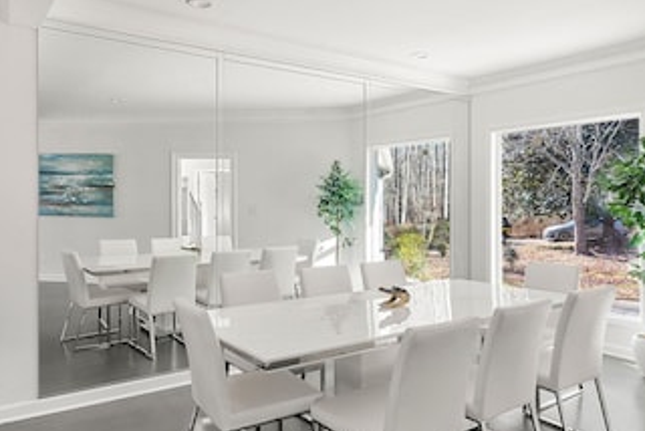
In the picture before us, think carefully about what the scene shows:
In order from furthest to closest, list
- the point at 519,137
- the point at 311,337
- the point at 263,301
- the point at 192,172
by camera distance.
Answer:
the point at 519,137
the point at 192,172
the point at 263,301
the point at 311,337

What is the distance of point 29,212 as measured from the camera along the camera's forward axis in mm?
3340

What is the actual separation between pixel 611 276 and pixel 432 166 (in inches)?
77.2

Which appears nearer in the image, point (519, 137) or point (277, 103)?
point (277, 103)

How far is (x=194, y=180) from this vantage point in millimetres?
4044

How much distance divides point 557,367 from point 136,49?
332 centimetres

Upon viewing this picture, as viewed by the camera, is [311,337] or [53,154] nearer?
[311,337]

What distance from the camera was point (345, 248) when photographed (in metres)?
5.06

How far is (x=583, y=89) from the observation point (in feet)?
15.8

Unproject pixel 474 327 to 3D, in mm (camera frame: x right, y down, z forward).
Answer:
(583, 424, 2069)

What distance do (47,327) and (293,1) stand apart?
267cm

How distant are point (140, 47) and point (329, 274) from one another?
6.86 ft

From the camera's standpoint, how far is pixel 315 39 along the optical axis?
4432 mm

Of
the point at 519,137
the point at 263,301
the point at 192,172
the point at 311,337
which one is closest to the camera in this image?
the point at 311,337

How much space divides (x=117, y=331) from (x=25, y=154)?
1481 mm

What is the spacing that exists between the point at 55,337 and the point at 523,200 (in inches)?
172

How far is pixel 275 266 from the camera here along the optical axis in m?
4.42

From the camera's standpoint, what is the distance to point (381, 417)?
223 cm

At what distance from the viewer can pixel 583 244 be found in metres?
4.99

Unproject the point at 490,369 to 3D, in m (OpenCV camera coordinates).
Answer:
(0.72, 0.66, 2.33)

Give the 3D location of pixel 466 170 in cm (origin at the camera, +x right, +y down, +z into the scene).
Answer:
(158, -51, 586)

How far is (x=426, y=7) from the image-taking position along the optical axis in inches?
143

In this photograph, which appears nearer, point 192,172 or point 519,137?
point 192,172
